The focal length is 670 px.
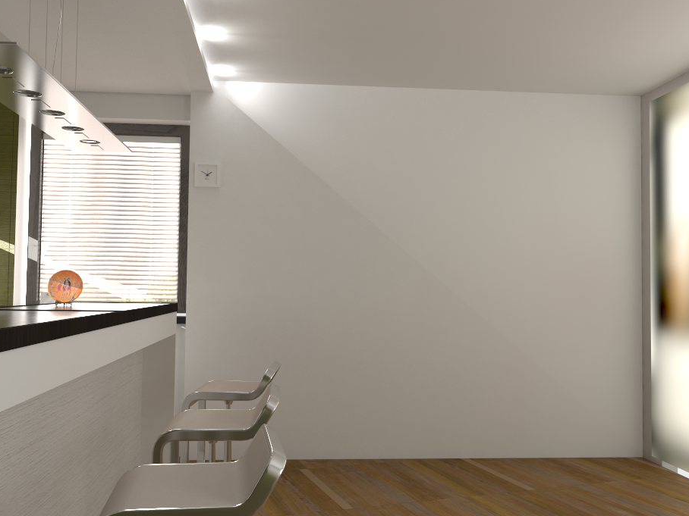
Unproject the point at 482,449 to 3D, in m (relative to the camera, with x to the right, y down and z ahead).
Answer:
(1.02, 1.42, 4.99)

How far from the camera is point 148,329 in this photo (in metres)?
3.36

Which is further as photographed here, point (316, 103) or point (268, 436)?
point (316, 103)

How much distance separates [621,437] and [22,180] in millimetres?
4873

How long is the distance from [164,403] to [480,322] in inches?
92.1

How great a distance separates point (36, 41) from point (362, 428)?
333cm

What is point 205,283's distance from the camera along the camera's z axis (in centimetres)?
484

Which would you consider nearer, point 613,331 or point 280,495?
point 280,495

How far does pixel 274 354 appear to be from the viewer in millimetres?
4868

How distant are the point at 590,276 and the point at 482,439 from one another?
1.47m

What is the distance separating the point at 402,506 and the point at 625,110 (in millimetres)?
3431

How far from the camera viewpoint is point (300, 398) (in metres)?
4.87

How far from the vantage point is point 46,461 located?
2.49 meters

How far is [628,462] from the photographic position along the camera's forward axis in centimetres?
494

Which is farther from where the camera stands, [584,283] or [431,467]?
[584,283]

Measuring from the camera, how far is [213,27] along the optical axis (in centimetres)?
391

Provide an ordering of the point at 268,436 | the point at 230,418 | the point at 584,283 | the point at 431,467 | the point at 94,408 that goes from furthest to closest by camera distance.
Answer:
the point at 584,283
the point at 431,467
the point at 94,408
the point at 230,418
the point at 268,436

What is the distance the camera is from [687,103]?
182 inches

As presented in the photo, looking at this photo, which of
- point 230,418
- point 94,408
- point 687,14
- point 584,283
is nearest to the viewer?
point 230,418

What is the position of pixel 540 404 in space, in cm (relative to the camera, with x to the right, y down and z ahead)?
(146, 109, 505)

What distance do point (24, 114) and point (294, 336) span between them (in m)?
2.53

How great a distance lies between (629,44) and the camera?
4.15 m

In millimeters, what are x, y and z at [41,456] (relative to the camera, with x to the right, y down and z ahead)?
(-1106, 726, 2429)
